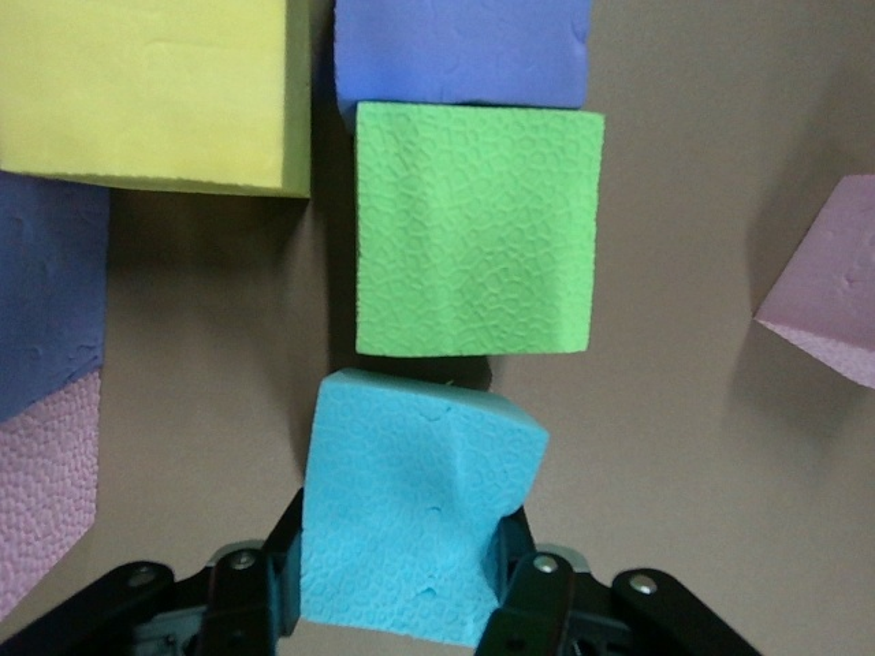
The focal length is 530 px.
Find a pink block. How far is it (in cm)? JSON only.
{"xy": [818, 306], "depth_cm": 18.5}
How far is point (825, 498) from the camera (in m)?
0.234
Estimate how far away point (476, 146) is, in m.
0.123
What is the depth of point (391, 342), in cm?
13.0
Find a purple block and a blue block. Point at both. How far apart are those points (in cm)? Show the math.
Purple block: pixel (405, 51), depth: about 11.7 cm
Blue block: pixel (417, 465), depth: about 12.7 cm
Offset across the image: about 9.4 cm
Depth offset = 12.7 - 11.7 = 1.0 cm
Total distance = sqrt(offset across the image^2 + depth offset^2) = sqrt(9.4^2 + 1.0^2) = 9.5 cm
